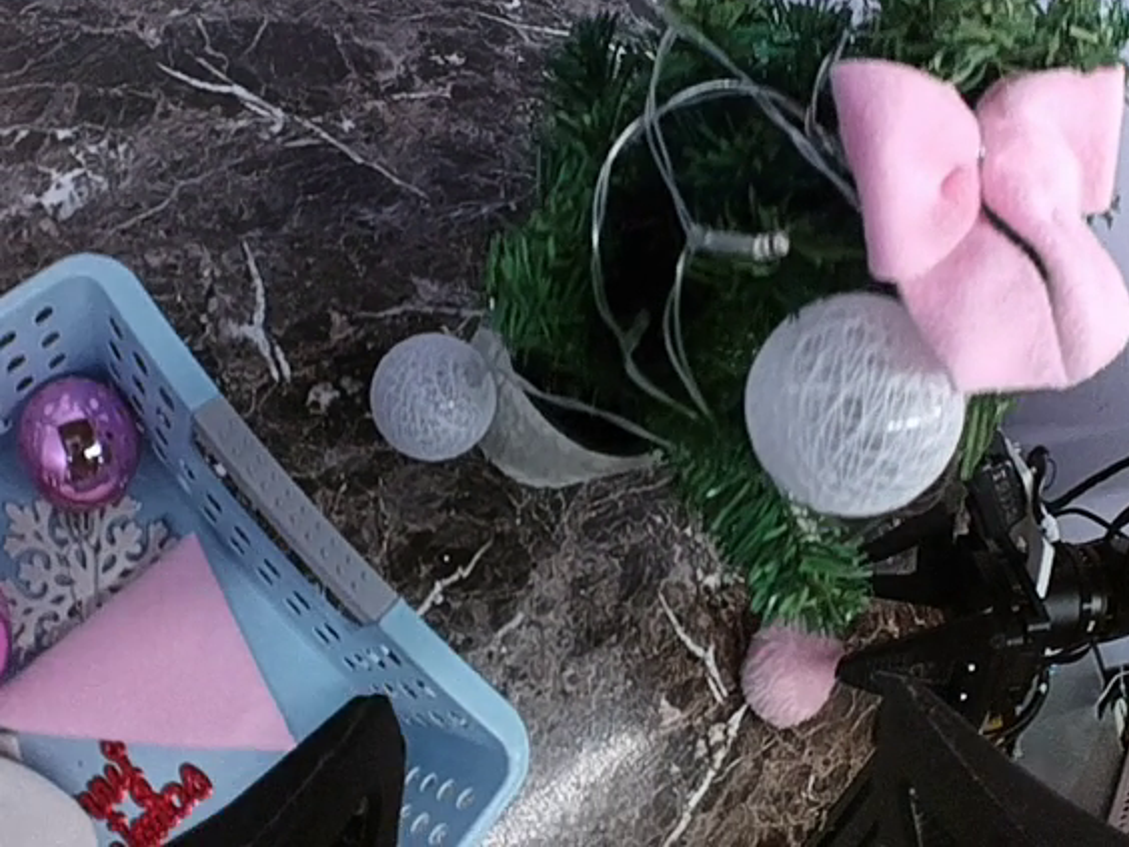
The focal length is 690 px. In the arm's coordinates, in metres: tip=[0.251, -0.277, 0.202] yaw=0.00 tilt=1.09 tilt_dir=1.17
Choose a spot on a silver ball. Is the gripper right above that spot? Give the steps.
Silver ball: pixel (433, 391)
Going straight down, the gripper lands at: (336, 716)
Gap right in the picture ≈ 0.005 m
Gap up in the picture ≈ 0.117 m
Picture right, in the arm's axes = (cos(yaw), sin(yaw)) = (cos(0.00), sin(0.00)) = (1.000, 0.000)
Picture up, in the arm's axes = (-sin(yaw), cos(yaw)) = (0.000, 1.000)
Move = gap right × picture right + gap up × picture up = 0.005 × (1.000, 0.000) + 0.117 × (0.000, 1.000) = (0.005, 0.117) m
Target = tip + move = (0.251, -0.277) + (0.005, 0.117) = (0.256, -0.160) m
Distance to move = √(0.005² + 0.117²) = 0.117 m
Lined up (within 0.02 m)? 0.117 ≥ 0.02, so no
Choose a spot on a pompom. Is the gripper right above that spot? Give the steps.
Pompom: pixel (789, 667)
Going straight down, the gripper lands at: (336, 716)
Gap right in the picture ≈ 0.223 m
Gap up in the picture ≈ 0.033 m
Picture right, in the arm's axes = (cos(yaw), sin(yaw)) = (cos(0.00), sin(0.00)) = (1.000, 0.000)
Picture up, in the arm's axes = (-sin(yaw), cos(yaw)) = (0.000, 1.000)
Move = gap right × picture right + gap up × picture up = 0.223 × (1.000, 0.000) + 0.033 × (0.000, 1.000) = (0.223, 0.033) m
Target = tip + move = (0.251, -0.277) + (0.223, 0.033) = (0.474, -0.244) m
Distance to move = √(0.223² + 0.033²) = 0.225 m
Lined up (within 0.02 m)? 0.225 ≥ 0.02, so no
